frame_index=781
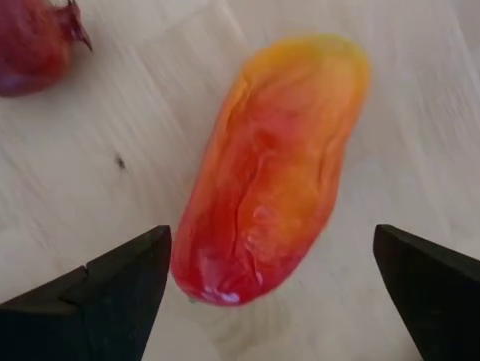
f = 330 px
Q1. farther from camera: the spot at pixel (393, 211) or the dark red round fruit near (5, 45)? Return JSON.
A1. {"estimate": "spot at pixel (393, 211)"}

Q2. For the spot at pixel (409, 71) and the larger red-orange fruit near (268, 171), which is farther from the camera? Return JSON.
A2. {"estimate": "spot at pixel (409, 71)"}

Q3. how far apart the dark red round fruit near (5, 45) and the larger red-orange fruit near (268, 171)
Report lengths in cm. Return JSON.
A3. {"estimate_cm": 10.5}

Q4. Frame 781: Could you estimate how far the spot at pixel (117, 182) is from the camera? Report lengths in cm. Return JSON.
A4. {"estimate_cm": 16.3}

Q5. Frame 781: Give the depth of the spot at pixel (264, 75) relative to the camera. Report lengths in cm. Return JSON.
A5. {"estimate_cm": 12.5}

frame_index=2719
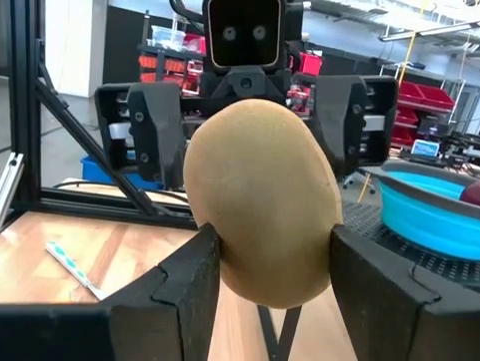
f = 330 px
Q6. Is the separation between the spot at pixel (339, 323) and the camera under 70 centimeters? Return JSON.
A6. {"estimate": true}

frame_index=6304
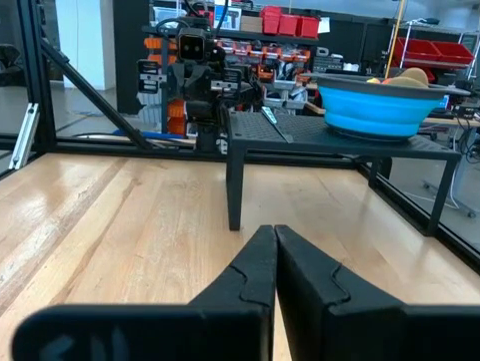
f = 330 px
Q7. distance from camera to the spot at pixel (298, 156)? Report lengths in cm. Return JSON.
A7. {"estimate_cm": 79.6}

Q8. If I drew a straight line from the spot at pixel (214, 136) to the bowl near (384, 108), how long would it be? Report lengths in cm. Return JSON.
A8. {"estimate_cm": 39.6}

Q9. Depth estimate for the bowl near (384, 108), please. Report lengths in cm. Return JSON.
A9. {"estimate_cm": 44.2}

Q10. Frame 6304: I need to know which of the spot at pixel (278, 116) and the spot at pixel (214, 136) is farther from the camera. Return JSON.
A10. {"estimate": "spot at pixel (214, 136)"}

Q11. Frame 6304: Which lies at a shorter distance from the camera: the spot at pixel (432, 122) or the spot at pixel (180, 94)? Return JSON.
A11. {"estimate": "spot at pixel (180, 94)"}

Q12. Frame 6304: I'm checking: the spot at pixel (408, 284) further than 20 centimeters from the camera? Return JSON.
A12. {"estimate": true}

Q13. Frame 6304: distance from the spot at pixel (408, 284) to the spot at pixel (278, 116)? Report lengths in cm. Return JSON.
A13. {"estimate_cm": 35.6}

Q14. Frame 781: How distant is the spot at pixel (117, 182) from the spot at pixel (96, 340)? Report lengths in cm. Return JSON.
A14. {"estimate_cm": 11.0}

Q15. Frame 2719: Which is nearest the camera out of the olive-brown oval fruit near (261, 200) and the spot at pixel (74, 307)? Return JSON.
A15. {"estimate": "spot at pixel (74, 307)"}

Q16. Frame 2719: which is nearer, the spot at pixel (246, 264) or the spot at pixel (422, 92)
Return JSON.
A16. {"estimate": "spot at pixel (246, 264)"}

